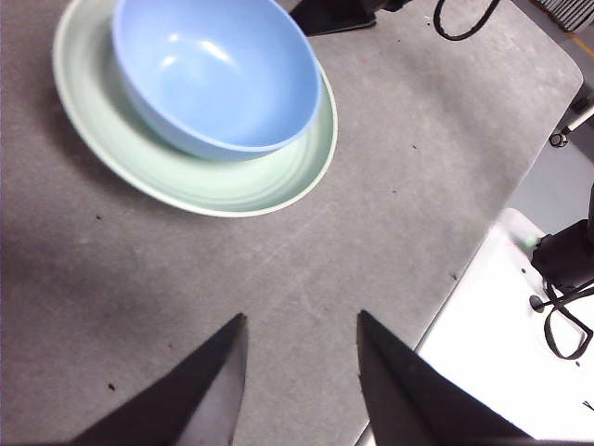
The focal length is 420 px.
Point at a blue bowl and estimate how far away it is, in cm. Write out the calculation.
Location: (221, 76)
Opposite edges: (122, 80), (319, 80)
Apparent size = 319 - 122 = 197 px
Actual size ≈ 16.0 cm
Distance = focal length * actual size / apparent size = 420 * 16.0 / 197 = 34.1 cm
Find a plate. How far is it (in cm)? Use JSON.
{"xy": [258, 186], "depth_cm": 37.1}
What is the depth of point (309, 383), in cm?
32.2
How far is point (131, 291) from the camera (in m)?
0.301
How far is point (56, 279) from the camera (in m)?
0.285
